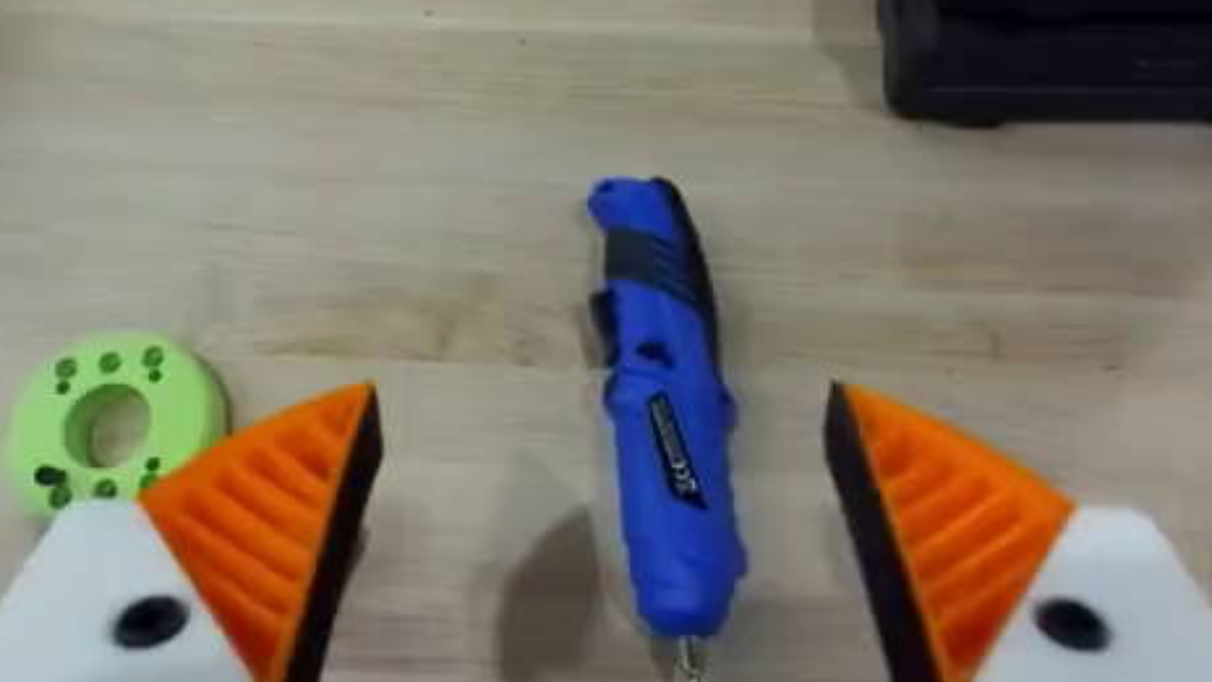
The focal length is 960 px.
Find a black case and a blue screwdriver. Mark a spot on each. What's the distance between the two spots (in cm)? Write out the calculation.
Black case: pixel (1134, 9), depth ≈ 41.2 cm
Blue screwdriver: pixel (662, 469), depth ≈ 38.3 cm
Offset across the image ≈ 28.4 cm
Depth offset = 41.2 − 38.3 = 2.9 cm
Distance = √(offset across the image² + depth offset²) = √(28.4² + 2.9²) = 28.5 cm
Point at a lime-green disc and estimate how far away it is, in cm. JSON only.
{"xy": [116, 416], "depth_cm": 43.2}
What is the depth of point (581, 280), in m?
0.455
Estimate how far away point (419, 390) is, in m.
0.438
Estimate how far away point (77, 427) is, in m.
0.421
